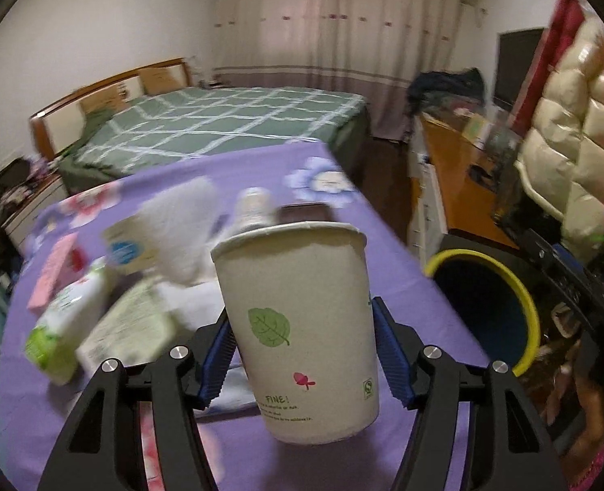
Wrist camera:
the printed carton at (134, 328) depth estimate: 17 cm
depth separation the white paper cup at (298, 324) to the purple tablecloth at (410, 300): 16 cm
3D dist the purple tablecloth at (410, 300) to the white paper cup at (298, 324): 20 cm
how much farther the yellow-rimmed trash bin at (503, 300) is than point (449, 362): 27 cm
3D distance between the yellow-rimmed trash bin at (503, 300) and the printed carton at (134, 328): 53 cm
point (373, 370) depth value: 9 cm
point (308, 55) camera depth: 228 cm
